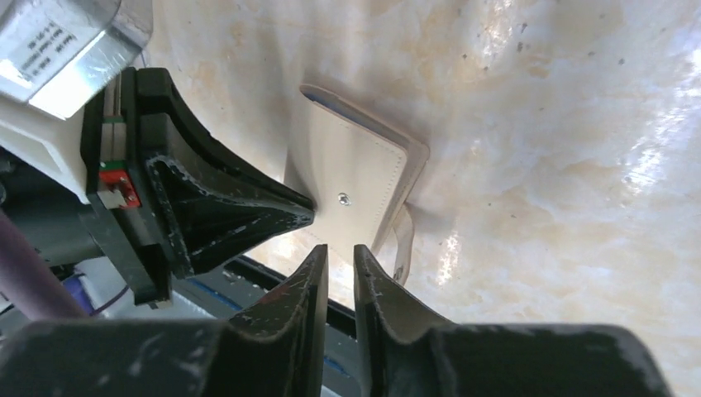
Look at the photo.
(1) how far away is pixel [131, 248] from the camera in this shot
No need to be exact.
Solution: about 14 cm
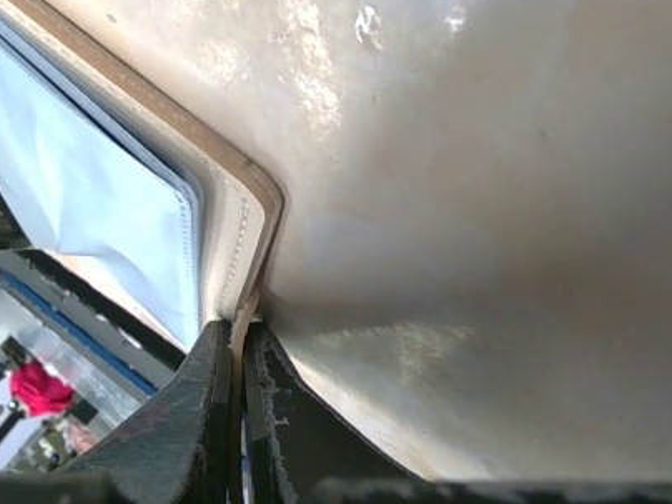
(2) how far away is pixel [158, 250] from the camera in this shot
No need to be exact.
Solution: about 13 cm
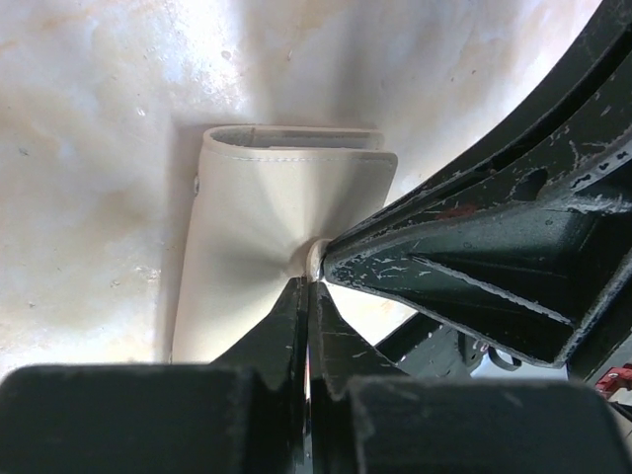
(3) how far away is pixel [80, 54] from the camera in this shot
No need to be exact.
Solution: about 10 cm
